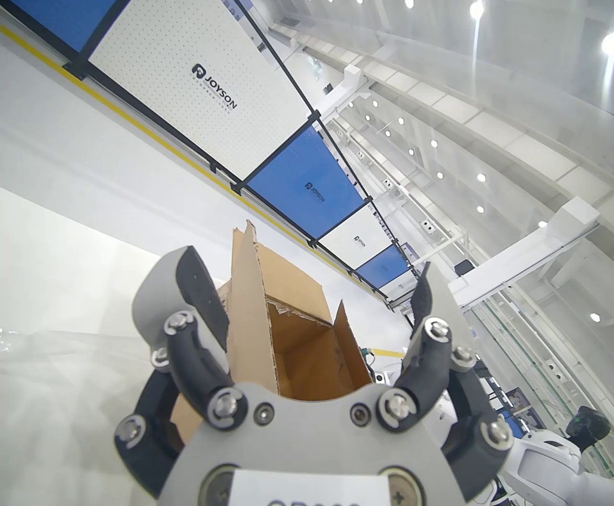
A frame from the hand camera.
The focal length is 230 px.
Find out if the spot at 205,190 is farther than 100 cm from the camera Yes
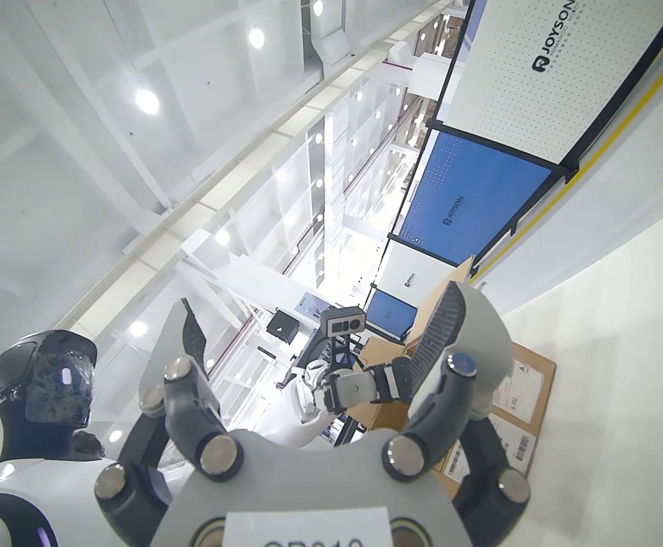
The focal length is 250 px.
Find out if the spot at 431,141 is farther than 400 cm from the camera No
